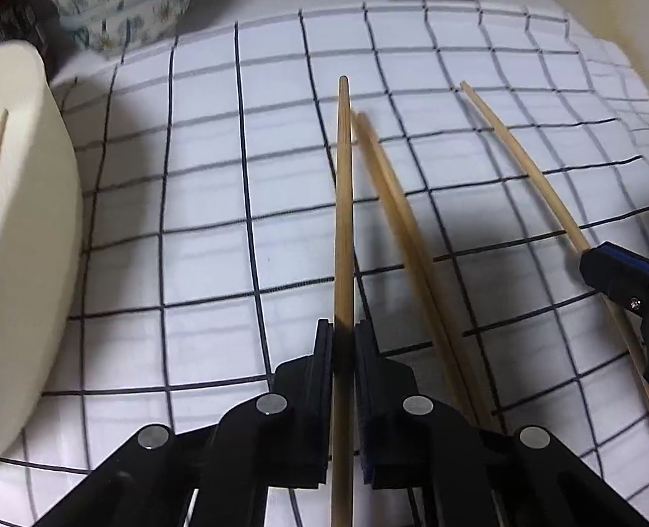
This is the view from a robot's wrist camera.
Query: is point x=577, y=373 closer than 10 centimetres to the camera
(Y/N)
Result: N
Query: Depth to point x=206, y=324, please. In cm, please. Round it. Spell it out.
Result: seventeen centimetres
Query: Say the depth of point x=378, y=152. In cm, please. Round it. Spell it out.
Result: twenty centimetres
